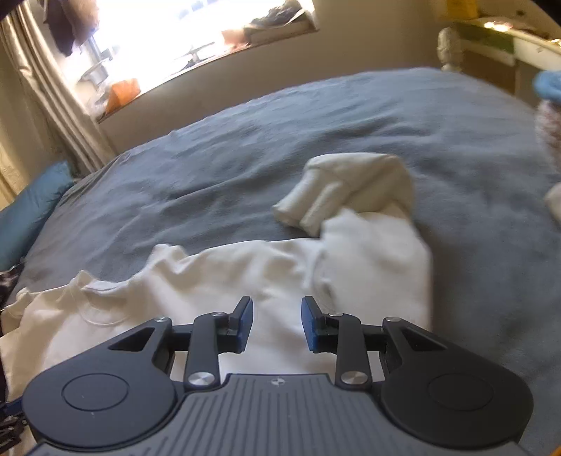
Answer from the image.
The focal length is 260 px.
- Hey, which is nearer the camera, pixel (80, 127) or pixel (204, 52)?
- Pixel (80, 127).
- Which is further off, pixel (160, 154) or pixel (210, 163)?
- Pixel (160, 154).
- Check which of pixel (413, 297) and pixel (224, 197) is farther from the camera.
- Pixel (224, 197).
- Guess how far pixel (397, 225) is from the lens. (in centimeters)
- 18.1 cm.
